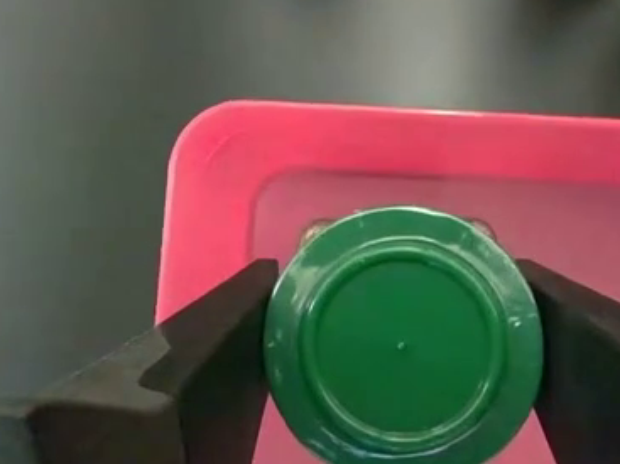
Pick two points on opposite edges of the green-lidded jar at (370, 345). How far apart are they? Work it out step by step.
Real size ≈ 4.2 cm
Edge pixels: (266, 345), (541, 345)
Size in the image = 541 − 266 = 275 px
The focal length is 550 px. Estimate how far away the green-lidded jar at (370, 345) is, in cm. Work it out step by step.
Depth = focal length × real size / size in the image = 550 × 4.2 / 275 = 8.4 cm
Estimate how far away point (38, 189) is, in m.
0.219
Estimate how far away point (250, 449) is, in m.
0.087
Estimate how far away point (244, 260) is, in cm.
20.9
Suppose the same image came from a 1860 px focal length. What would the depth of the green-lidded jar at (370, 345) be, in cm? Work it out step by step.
Depth = focal length × real size / size in the image = 1860 × 4.2 / 275 = 28.4 cm
